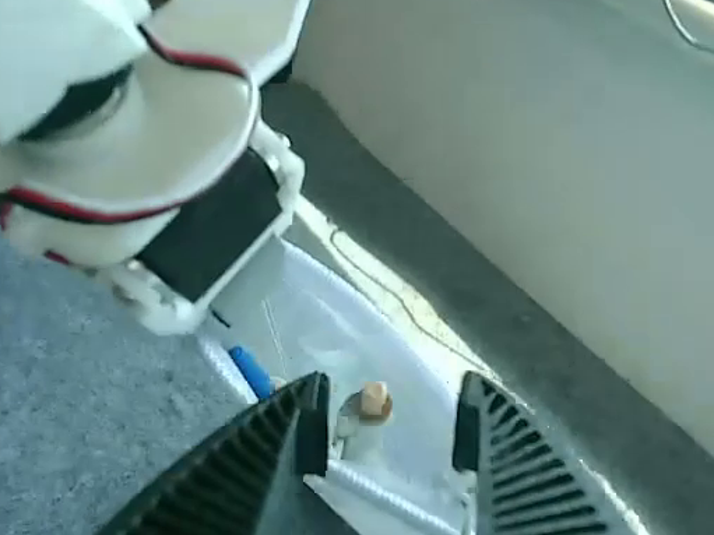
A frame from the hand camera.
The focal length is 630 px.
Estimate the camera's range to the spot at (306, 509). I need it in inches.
13.3 inches

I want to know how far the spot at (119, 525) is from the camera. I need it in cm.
8.4 centimeters

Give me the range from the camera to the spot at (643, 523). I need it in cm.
39.6 centimeters

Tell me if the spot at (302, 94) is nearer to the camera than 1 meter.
Yes

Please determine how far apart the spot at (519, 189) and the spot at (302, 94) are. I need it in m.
0.320 meters

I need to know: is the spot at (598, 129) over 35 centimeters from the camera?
Yes

